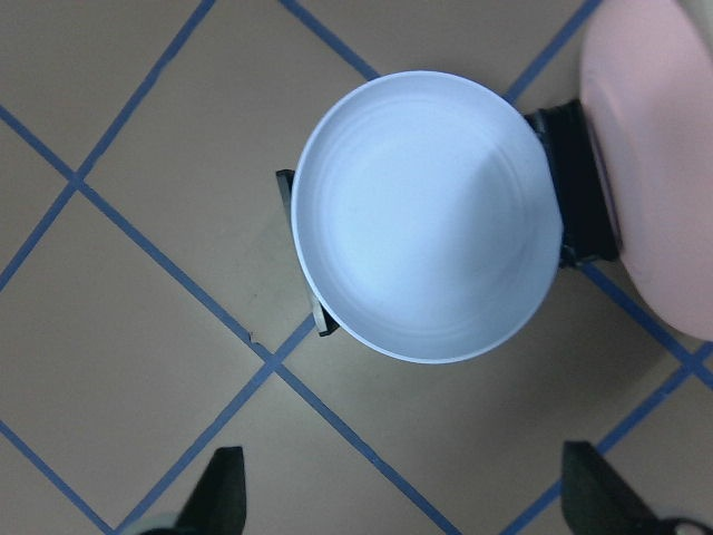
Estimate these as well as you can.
Depth of pixel (103, 398) from the viewer?
a) 0.640 m
b) 0.437 m
b)
Estimate depth: pixel (601, 181).
a) 0.081 m
b) 0.163 m
c) 0.326 m
c)
What's the distance to pixel (281, 342) from the camera position?
a) 0.409 m
b) 1.268 m
c) 0.232 m
d) 0.720 m
a)
What distance is pixel (315, 406) from the camera at?
a) 0.412 m
b) 0.134 m
c) 0.234 m
a)
Depth to pixel (144, 144), please.
a) 0.404 m
b) 0.044 m
c) 0.192 m
d) 0.092 m
a)
